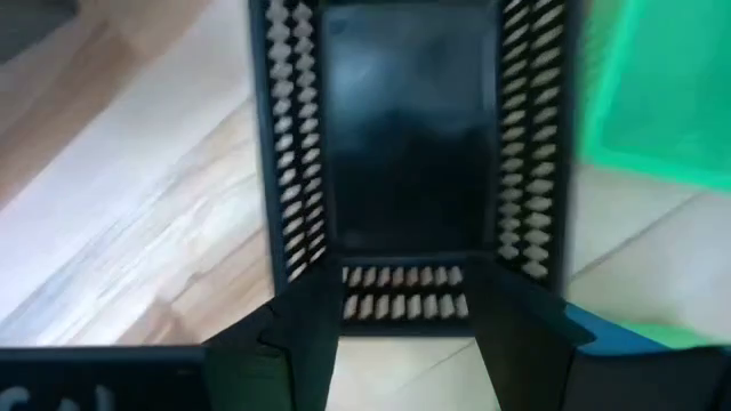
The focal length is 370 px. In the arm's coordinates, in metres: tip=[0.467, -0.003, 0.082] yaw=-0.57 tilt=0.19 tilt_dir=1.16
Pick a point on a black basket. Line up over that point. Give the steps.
Black basket: at (411, 171)
Going straight down, the gripper lands at: (394, 221)
Offset right in the image ≈ 0.009 m
Offset up in the image ≈ 0.026 m
Image right, in the arm's axes = (cos(yaw), sin(yaw)) = (cos(-0.57), sin(-0.57)) = (0.842, -0.540)
Image up, in the arm's axes = (-sin(yaw), cos(yaw)) = (0.540, 0.842)
Move = offset right * image right + offset up * image up = 0.009 * (0.842, -0.540) + 0.026 * (0.540, 0.842) = (0.022, 0.017) m
New position = tip + move = (0.467, -0.003) + (0.022, 0.017) = (0.489, 0.014) m
Distance to move = sqrt(0.022^2 + 0.017^2) = 0.028 m
Lined up before moving (within 0.02 m)? 0.028 >= 0.02, so no
